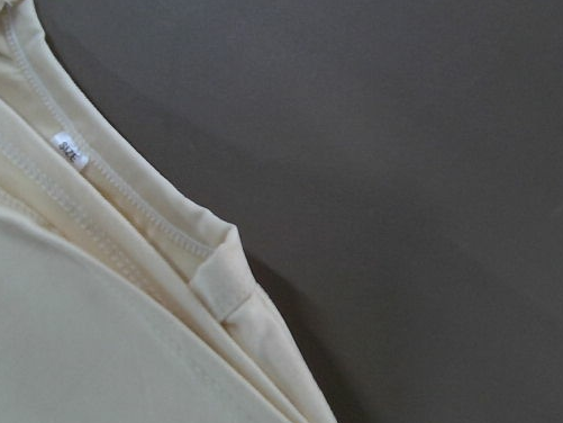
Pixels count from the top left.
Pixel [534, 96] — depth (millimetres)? Around 191 millimeters
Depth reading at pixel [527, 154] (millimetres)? Around 192 millimeters
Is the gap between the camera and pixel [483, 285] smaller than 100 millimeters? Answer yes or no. No
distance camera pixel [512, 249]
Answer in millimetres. Around 193 millimeters
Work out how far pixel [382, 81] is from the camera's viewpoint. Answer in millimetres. Around 203 millimeters
